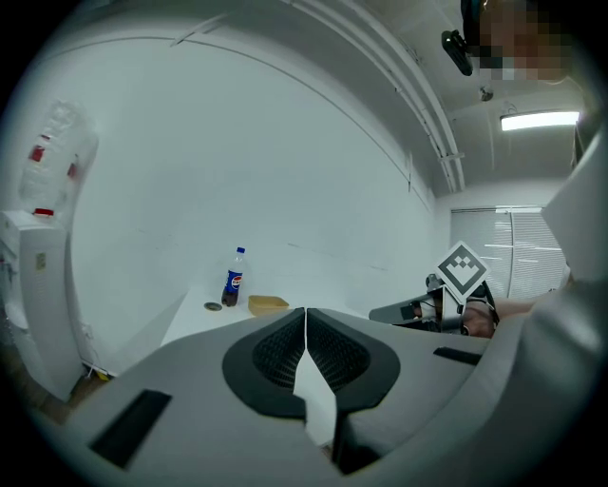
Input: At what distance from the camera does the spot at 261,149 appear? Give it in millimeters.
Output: 635mm.
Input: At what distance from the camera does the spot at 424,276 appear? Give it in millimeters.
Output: 2043mm.
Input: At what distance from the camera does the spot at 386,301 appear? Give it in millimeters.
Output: 1337mm.
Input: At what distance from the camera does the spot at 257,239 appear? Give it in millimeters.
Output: 658mm.
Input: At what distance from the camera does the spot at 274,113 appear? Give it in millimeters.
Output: 647mm.
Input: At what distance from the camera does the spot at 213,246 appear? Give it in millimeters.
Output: 556mm.
